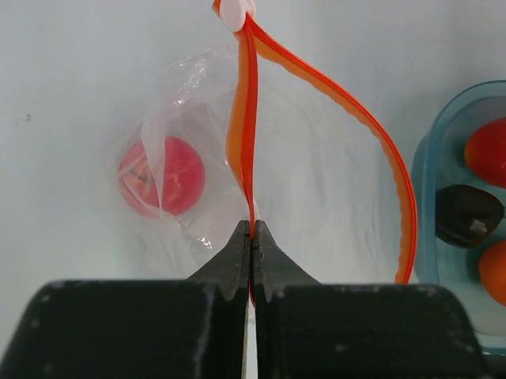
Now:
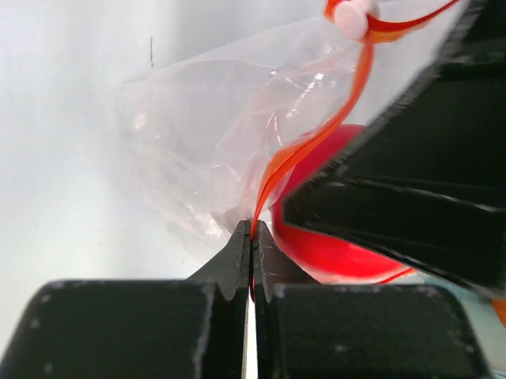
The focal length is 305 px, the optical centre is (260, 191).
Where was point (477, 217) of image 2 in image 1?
moved
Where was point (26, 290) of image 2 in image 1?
hidden
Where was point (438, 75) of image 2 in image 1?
moved
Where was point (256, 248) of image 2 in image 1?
on the gripper
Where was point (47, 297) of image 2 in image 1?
on the gripper
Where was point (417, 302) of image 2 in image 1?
on the gripper
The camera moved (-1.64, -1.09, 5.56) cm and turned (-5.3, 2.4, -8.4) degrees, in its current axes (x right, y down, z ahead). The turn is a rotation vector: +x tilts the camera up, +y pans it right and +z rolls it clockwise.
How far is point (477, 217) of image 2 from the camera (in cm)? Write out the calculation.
Same point in image 1: it moved, so can't triangulate
Estimated depth ≈ 8.8 cm
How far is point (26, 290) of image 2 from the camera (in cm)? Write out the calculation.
Same point in image 1: hidden, so can't triangulate
Estimated depth ≈ 27.0 cm
